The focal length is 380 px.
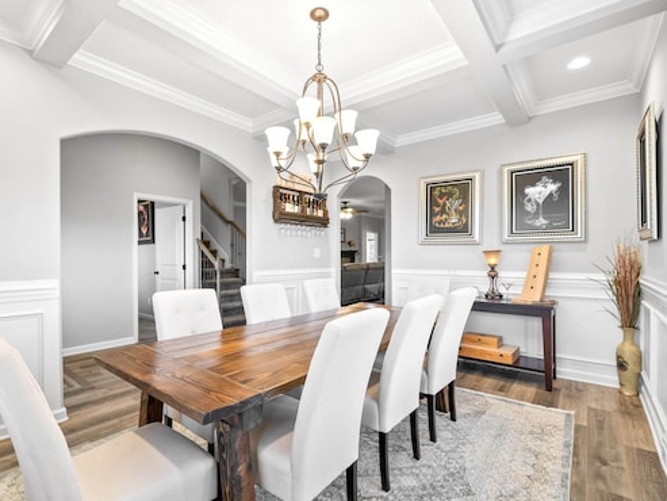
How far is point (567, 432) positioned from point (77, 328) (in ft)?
15.9

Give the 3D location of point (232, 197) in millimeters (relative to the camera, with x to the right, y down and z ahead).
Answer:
(-2126, -1108, 7673)

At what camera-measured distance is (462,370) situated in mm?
3801

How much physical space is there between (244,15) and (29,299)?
2259mm

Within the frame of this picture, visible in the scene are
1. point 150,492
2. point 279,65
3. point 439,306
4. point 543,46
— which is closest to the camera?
point 150,492

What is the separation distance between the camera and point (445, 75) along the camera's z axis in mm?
2746

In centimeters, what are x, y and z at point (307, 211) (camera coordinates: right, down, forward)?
(-33, -47, 461)

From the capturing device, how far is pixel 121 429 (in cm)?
236

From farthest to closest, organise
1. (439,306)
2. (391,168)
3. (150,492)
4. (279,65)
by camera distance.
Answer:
(391,168) > (279,65) > (439,306) > (150,492)

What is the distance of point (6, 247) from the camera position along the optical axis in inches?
87.4

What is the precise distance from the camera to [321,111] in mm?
2228

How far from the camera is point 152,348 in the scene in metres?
1.79

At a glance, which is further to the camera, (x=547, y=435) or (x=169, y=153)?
(x=169, y=153)

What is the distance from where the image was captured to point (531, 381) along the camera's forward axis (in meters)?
3.48

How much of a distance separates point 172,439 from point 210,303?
1.10 metres

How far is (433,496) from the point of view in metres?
1.79

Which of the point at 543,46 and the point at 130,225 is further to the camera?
the point at 130,225

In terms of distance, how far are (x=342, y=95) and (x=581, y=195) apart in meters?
2.29

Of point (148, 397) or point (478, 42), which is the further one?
point (478, 42)

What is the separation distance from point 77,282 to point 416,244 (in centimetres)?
406

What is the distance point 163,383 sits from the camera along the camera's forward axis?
52.2 inches

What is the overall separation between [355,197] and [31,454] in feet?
30.4

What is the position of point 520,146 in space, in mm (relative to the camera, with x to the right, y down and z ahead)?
(1809, -1012, 3831)
